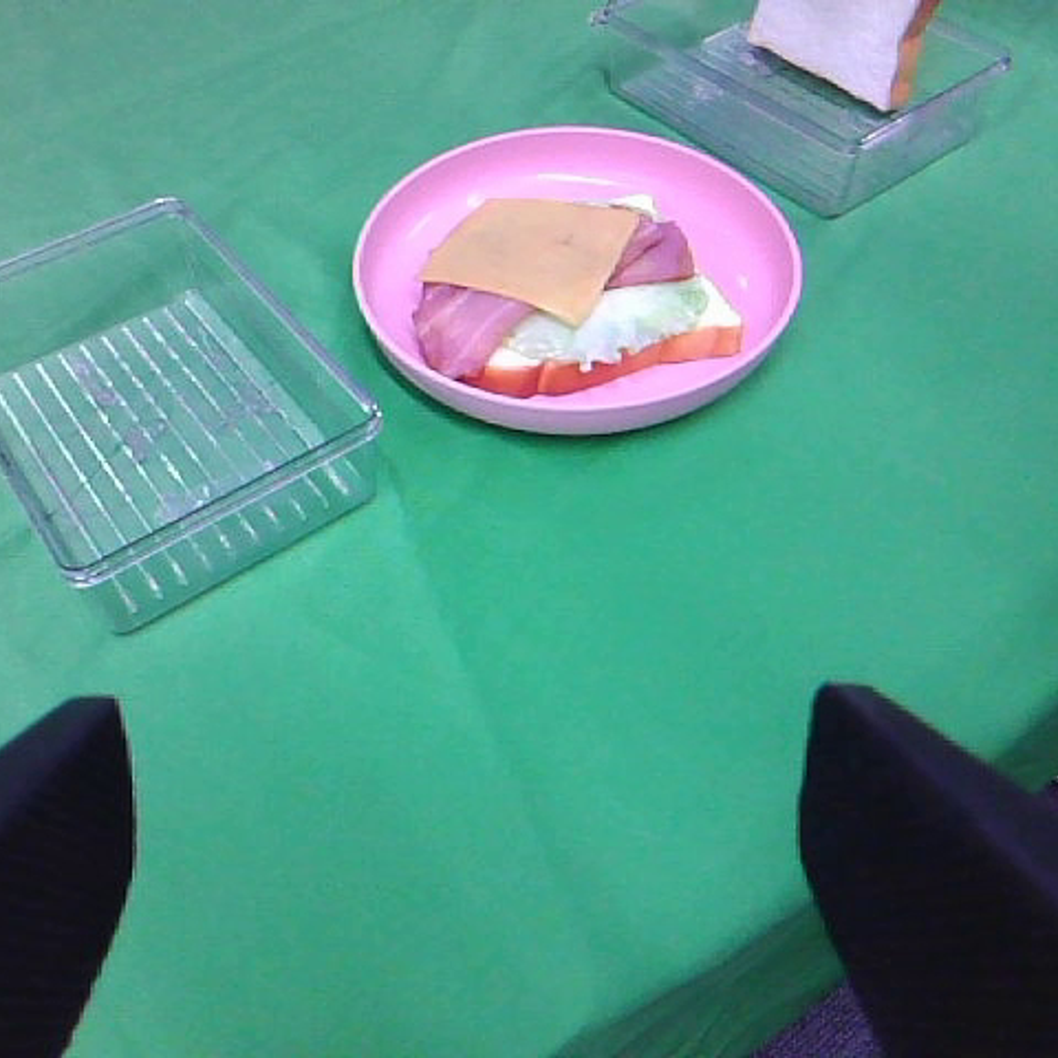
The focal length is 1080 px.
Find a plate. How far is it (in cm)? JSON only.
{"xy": [735, 225], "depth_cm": 54.2}
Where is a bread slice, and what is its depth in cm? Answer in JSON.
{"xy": [860, 45], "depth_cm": 62.1}
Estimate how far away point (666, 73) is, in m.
0.618
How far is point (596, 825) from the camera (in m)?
0.366
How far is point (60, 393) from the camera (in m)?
0.509
